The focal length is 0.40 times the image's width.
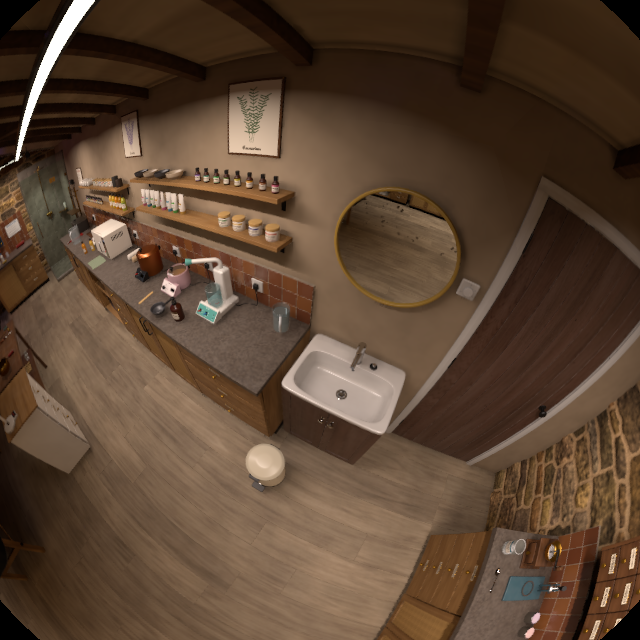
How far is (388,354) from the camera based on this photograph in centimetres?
141.8

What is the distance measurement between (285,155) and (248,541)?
2302mm

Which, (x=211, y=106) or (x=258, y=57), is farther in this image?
(x=211, y=106)

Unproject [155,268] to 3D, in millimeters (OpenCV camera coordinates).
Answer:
(-1312, -411, 1727)

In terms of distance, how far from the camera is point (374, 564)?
119.5 centimetres

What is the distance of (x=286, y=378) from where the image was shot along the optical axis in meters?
1.33

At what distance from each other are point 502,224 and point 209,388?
196.6 centimetres

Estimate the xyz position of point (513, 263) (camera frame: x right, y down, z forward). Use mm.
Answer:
(746, -218, 776)

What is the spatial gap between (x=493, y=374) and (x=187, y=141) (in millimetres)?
2158

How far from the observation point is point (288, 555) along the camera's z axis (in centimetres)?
122.4

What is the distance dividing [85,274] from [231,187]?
2.80 meters

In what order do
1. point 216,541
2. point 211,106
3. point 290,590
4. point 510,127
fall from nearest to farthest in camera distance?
point 510,127, point 211,106, point 290,590, point 216,541

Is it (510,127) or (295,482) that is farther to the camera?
(295,482)

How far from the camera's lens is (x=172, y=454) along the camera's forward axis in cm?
162.0

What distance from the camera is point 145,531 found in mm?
1117

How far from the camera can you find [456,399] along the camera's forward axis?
138.1cm

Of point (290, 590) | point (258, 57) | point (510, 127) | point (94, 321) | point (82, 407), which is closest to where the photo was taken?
point (510, 127)

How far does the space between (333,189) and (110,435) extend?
2.55 metres

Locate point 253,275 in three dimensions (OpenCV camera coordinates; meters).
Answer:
(-0.407, -0.272, 1.517)

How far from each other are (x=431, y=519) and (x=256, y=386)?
1.71m

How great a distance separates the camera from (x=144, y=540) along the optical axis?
3.483ft

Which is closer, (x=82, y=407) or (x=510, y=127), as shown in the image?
(x=510, y=127)

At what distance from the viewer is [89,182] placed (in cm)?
173.5
